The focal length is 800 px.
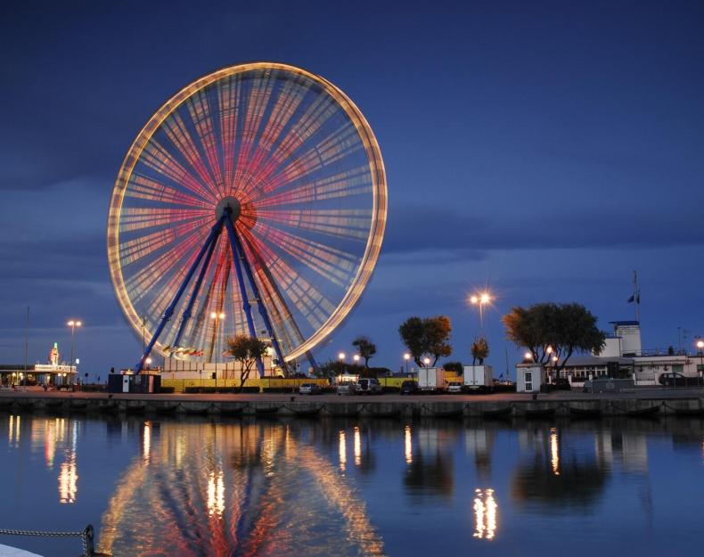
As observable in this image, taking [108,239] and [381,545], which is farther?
[108,239]

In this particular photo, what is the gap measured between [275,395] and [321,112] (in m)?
20.4

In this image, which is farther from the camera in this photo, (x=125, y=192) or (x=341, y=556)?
(x=125, y=192)

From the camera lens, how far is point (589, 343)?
66375mm

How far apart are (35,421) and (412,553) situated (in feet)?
129

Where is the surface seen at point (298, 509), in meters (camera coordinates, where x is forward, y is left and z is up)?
(17.31, 1.17, -5.00)

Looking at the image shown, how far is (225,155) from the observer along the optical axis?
52500 mm

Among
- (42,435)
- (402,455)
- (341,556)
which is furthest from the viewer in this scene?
(42,435)

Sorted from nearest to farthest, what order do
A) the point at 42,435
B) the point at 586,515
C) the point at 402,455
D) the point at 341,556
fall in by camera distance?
the point at 341,556 → the point at 586,515 → the point at 402,455 → the point at 42,435

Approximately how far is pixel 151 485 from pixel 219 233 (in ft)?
121

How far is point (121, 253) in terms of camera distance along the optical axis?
59.1 meters

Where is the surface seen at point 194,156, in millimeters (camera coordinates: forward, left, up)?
(53656, 10561, 8197)

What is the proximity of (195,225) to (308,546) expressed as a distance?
44.1m

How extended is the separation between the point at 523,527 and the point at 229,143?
4097cm

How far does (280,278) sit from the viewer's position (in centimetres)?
5122

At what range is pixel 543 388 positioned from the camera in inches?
2267

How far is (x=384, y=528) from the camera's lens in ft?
50.5

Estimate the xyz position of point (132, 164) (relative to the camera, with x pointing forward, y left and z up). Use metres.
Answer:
(57.81, 15.89, 8.25)

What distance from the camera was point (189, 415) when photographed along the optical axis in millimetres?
48219

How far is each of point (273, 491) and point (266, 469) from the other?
13.1ft

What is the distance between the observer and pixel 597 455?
2533cm

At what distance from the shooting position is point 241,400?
4947 cm
